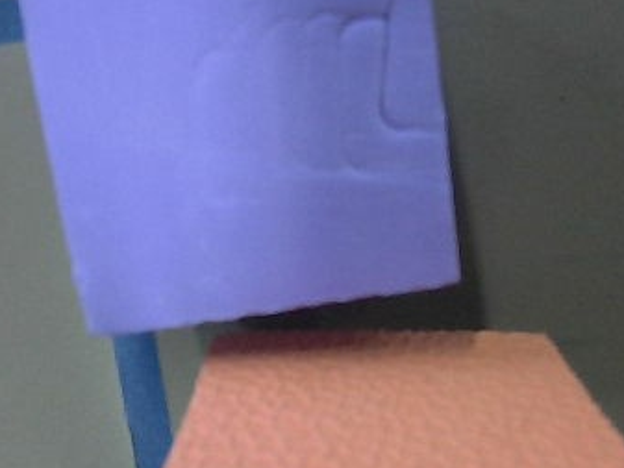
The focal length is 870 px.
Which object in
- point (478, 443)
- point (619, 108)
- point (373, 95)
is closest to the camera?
point (478, 443)

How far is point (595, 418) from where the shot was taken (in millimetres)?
114

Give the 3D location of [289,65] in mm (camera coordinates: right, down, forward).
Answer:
(-3, -24, 128)

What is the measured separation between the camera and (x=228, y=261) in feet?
0.430

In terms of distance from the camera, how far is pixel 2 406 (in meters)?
0.204

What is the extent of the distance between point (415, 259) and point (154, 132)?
4.3cm

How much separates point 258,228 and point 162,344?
0.251 feet

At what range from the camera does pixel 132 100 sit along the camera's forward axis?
13.1 cm

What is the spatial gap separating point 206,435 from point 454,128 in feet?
0.331

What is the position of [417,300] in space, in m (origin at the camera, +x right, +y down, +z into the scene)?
(0.023, 0.015, 0.189)

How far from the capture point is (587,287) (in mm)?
185

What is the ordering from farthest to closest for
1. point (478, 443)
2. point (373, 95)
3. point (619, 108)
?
point (619, 108) → point (373, 95) → point (478, 443)

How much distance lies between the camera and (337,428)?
0.110 metres

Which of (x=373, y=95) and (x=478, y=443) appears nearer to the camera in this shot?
(x=478, y=443)

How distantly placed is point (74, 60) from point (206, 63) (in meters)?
0.020

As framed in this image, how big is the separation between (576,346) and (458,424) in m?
0.084

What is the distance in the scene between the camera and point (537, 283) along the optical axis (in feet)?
0.611

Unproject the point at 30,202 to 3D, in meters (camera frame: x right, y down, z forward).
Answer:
(-0.064, -0.007, 0.199)

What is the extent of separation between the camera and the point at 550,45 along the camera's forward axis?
18.2cm

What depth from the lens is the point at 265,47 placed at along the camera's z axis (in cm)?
12.8

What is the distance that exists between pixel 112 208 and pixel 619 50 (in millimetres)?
110

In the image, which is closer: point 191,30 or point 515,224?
point 191,30
